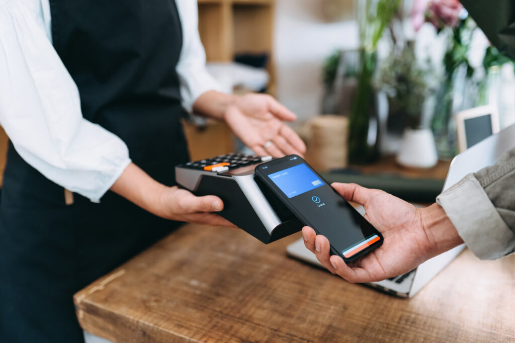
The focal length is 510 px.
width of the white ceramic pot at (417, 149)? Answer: 3.9 inches
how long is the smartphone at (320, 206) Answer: 6.1 inches
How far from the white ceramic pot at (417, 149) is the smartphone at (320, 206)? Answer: 31.1 inches
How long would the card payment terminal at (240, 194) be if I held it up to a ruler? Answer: 5.8 inches
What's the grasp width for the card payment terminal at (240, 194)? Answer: 3.4 inches
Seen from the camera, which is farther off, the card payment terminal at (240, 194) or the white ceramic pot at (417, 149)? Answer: the white ceramic pot
